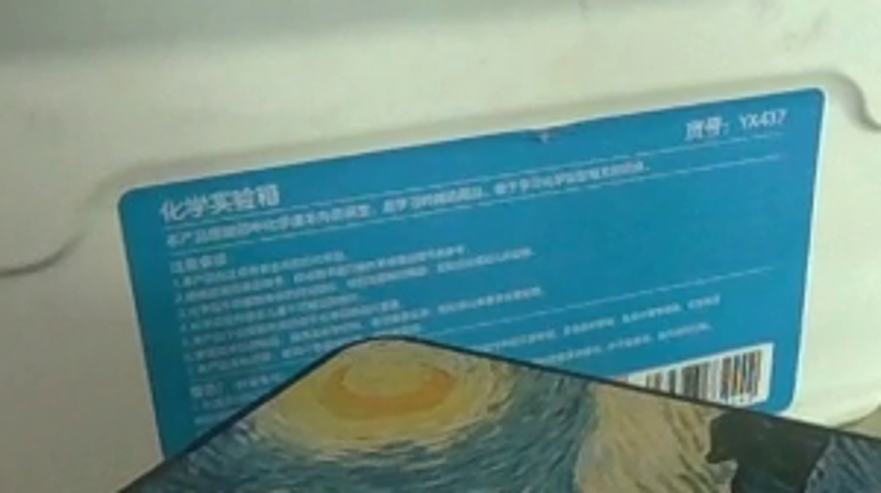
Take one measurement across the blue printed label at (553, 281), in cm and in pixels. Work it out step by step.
Physical span ~ 18.0 cm
Endpoints: (142, 337), (805, 248)
Span in pixels = sqrt((805 - 142)**2 + (337 - 248)**2) = 669 px
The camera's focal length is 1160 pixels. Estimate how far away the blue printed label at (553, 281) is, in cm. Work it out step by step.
Distance = focal length * physical span / span in pixels = 1160 * 18.0 / 669 = 31.2 cm
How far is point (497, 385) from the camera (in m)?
0.22
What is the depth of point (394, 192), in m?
0.27
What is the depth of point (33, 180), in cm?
23.9
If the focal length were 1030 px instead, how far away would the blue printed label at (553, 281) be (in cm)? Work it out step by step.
Distance = focal length * physical span / span in pixels = 1030 * 18.0 / 669 = 27.7 cm
